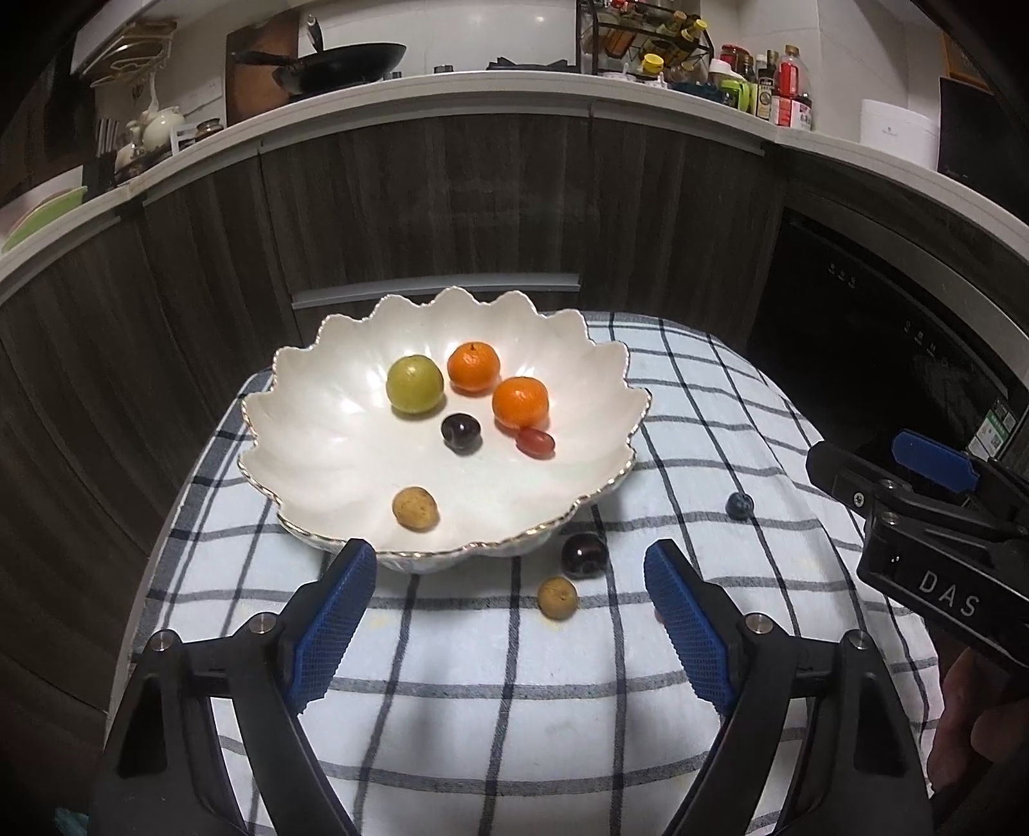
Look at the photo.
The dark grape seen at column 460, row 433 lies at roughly 283 mm from the camera.
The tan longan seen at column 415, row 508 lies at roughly 232 mm from the camera.
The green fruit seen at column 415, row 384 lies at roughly 302 mm from the camera.
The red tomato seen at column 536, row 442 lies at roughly 285 mm from the camera.
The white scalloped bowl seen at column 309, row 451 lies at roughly 273 mm from the camera.
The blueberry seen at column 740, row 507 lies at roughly 244 mm from the camera.
